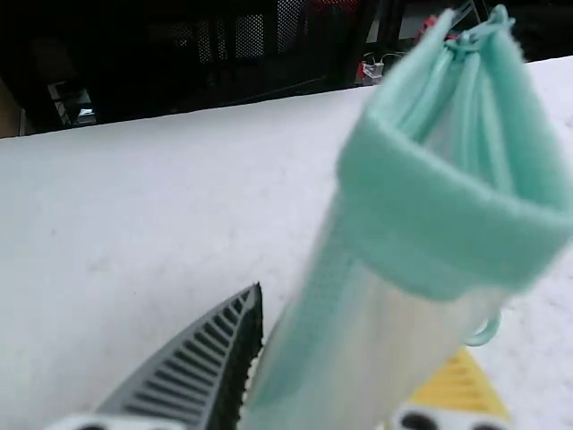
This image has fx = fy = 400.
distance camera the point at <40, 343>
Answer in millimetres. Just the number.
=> 281
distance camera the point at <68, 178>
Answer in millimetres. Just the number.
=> 411
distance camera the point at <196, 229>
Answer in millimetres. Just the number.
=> 354
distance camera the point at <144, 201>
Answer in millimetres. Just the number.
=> 383
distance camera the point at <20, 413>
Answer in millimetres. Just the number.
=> 247
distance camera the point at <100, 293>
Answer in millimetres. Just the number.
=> 310
